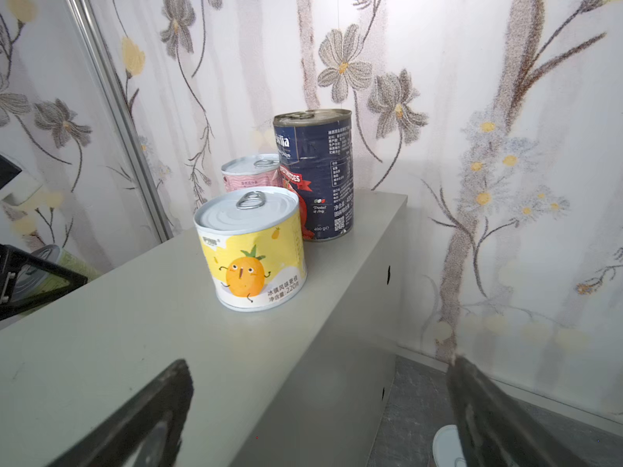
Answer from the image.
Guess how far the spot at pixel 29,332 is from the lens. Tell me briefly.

The spot at pixel 29,332 has a depth from the camera of 19.7 cm.

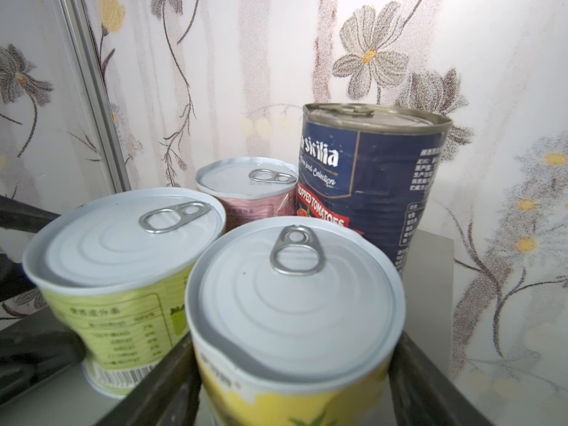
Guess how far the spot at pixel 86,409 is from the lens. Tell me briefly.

The spot at pixel 86,409 has a depth from the camera of 10.8 cm.

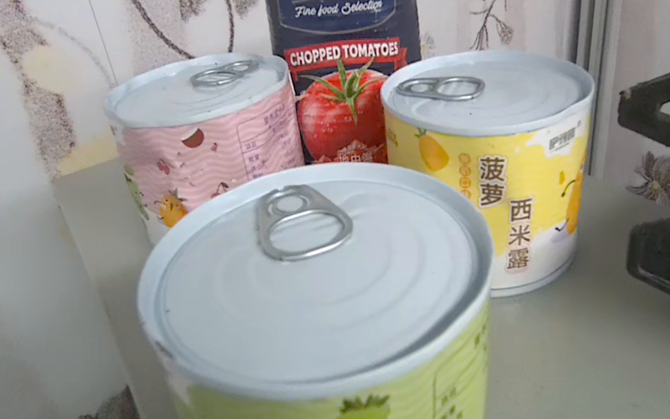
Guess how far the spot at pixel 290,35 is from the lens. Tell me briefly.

The spot at pixel 290,35 has a depth from the camera of 23.3 cm.

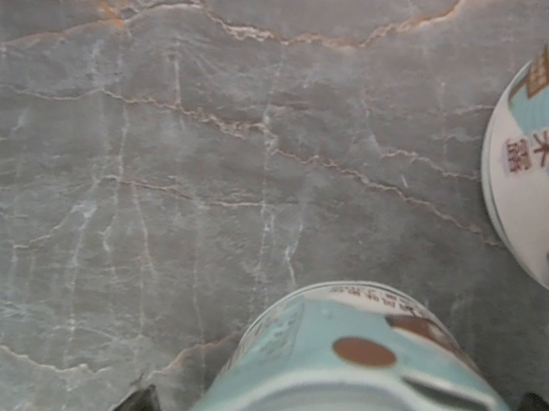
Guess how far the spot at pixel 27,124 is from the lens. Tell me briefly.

The spot at pixel 27,124 has a depth from the camera of 12.6 cm.

